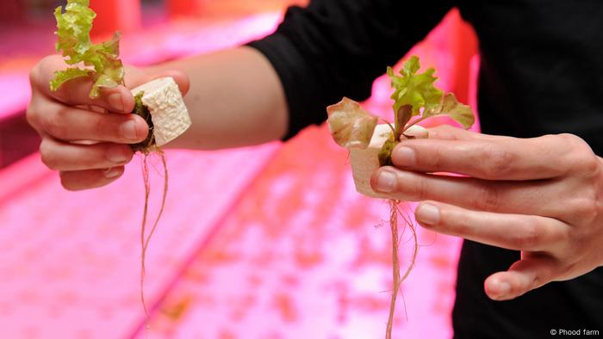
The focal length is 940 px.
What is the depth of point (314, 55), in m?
0.544
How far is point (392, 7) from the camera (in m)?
0.544
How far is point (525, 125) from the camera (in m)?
0.499
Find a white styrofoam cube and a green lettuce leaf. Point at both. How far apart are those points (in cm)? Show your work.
White styrofoam cube: at (372, 157), depth ~ 41.6 cm
Green lettuce leaf: at (414, 88), depth ~ 40.3 cm
Difference in the image plane ~ 3.4 cm
Depth difference = 41.6 - 40.3 = 1.3 cm
Total distance = sqrt(difference in the image plane**2 + depth difference**2) = sqrt(3.4**2 + 1.3**2) = 3.6 cm
